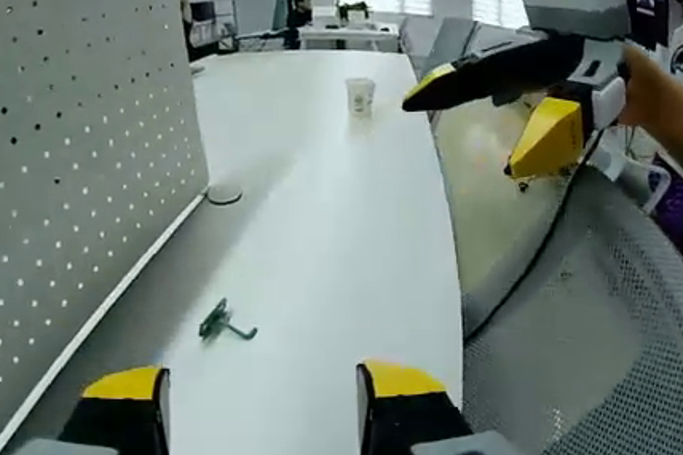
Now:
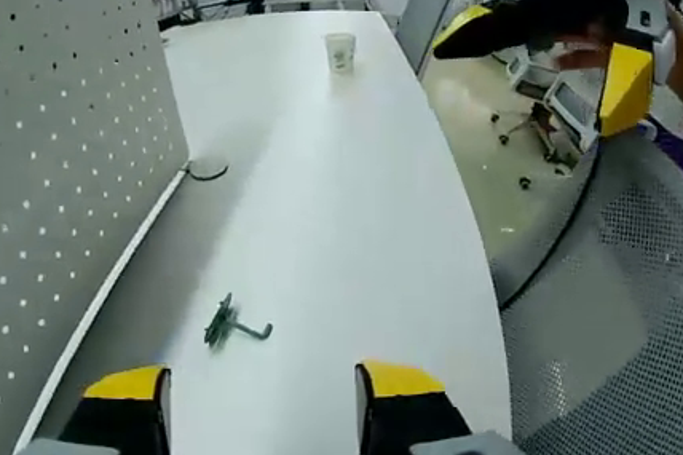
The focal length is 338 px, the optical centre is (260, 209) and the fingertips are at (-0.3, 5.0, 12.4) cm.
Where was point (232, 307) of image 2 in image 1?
[227, 311]
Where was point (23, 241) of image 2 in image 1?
[41, 252]
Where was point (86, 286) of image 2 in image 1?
[93, 296]
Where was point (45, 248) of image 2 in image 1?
[59, 259]
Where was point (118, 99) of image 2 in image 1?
[149, 128]
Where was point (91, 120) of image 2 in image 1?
[124, 144]
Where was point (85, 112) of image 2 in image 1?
[120, 137]
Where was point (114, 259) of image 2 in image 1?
[128, 267]
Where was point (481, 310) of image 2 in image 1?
[447, 339]
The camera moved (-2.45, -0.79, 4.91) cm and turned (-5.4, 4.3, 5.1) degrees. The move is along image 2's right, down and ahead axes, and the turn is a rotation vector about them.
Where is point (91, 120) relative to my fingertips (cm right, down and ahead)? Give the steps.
In image 1: (124, 144)
Lens distortion: too large to triangulate
Depth ~ 26.2 cm
Right of the camera ~ -14.7 cm
Down from the camera ~ -7.8 cm
From the fingertips = (right, down, depth) - fingertips = (-14.7, -7.8, 26.2) - (-0.3, 5.0, 12.4) = (-14.4, -12.8, 13.8) cm
Between the fingers? no
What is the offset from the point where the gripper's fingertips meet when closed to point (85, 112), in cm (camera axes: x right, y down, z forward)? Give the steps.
In image 1: (120, 137)
Lens distortion: too large to triangulate
Depth ~ 25.2 cm
Right of the camera ~ -14.9 cm
Down from the camera ~ -8.3 cm
From the fingertips = (right, down, depth) - fingertips = (-14.9, -8.3, 25.2) - (-0.3, 5.0, 12.4) = (-14.6, -13.3, 12.8) cm
Between the fingers? no
